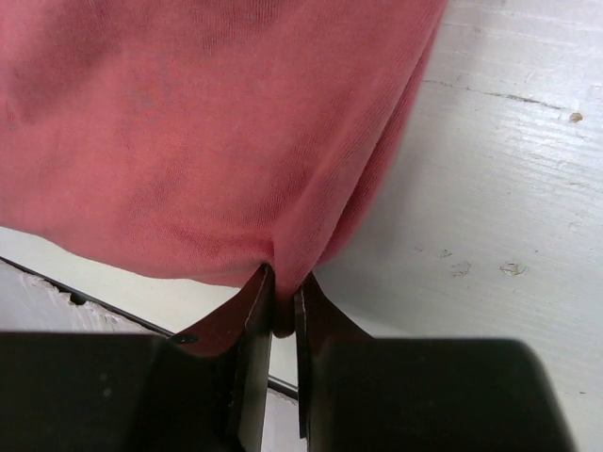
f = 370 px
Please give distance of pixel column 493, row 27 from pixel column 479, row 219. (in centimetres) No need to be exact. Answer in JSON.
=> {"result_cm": 5}
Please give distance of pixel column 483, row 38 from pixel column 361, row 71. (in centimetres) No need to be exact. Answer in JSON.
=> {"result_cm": 3}
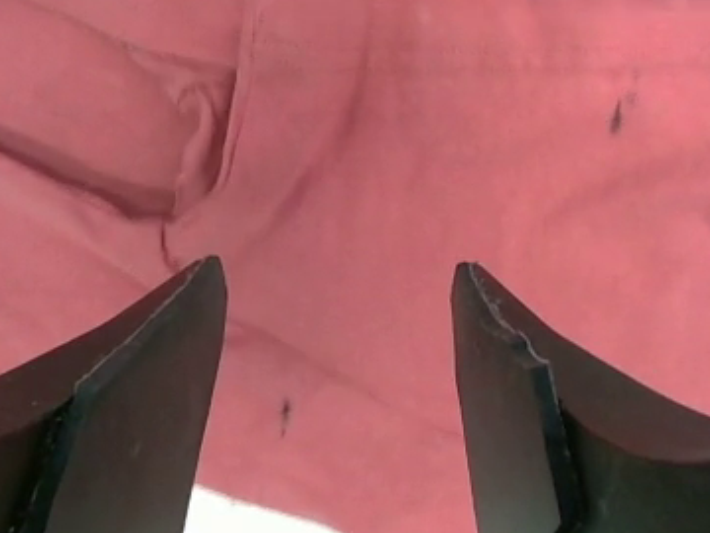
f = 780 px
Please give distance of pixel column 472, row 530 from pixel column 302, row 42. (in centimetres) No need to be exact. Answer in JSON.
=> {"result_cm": 18}
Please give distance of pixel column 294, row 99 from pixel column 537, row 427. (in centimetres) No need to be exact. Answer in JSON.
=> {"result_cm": 19}
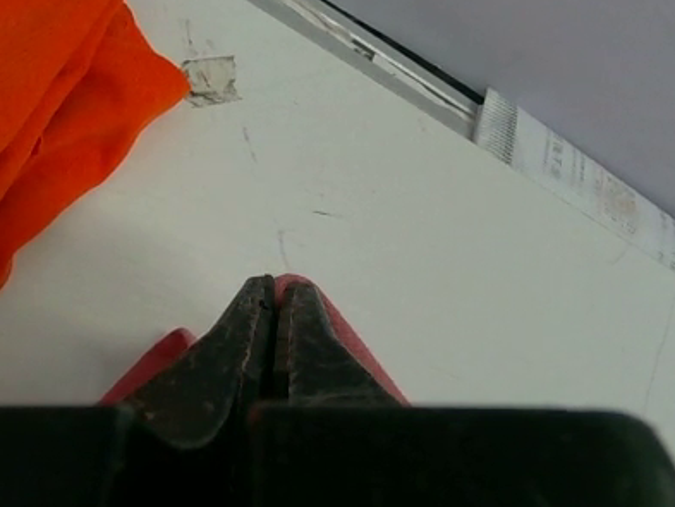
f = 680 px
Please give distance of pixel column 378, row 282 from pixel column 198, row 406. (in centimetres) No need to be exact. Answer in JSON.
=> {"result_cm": 20}
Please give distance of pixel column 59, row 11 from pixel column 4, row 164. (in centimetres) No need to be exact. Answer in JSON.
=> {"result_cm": 5}
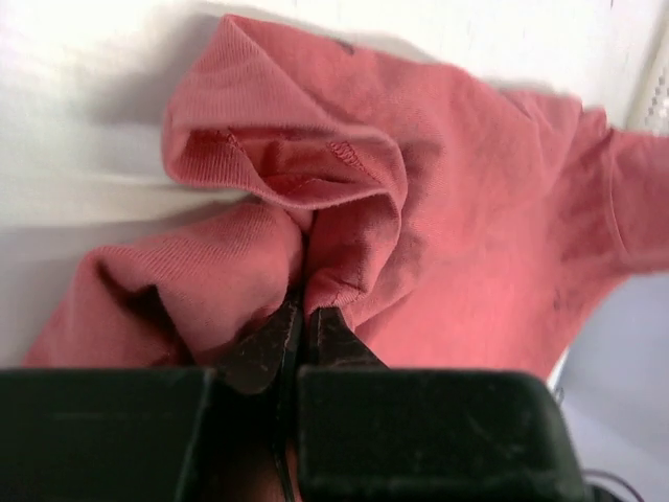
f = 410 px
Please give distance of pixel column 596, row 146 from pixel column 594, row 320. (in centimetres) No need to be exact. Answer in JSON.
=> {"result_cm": 50}
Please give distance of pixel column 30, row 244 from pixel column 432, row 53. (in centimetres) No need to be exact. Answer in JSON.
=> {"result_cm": 16}
